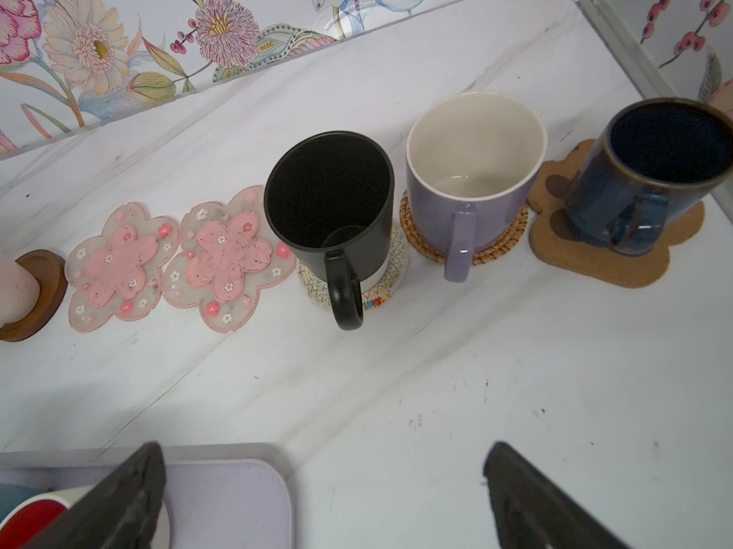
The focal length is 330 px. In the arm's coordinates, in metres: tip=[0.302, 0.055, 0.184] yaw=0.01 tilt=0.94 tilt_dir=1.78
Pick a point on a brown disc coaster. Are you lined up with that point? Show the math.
Brown disc coaster: pixel (50, 289)
Spot straight below the gripper: (376, 448)
Offset right in the image ≈ -0.370 m
Offset up in the image ≈ 0.158 m
Image right, in the arm's axes = (cos(yaw), sin(yaw)) = (cos(0.01), sin(0.01)) = (1.000, 0.010)
Image up, in the arm's axes = (-sin(yaw), cos(yaw)) = (-0.010, 1.000)
Move = offset right * image right + offset up * image up = -0.370 * (1.000, 0.010) + 0.158 * (-0.010, 1.000) = (-0.372, 0.154) m
Goal = tip + move = (0.302, 0.055) + (-0.372, 0.154) = (-0.070, 0.209) m
Length of the move = sqrt((-0.372)^2 + 0.154^2) = 0.403 m
Lined up (within 0.02 m)? 0.403 >= 0.02, so no
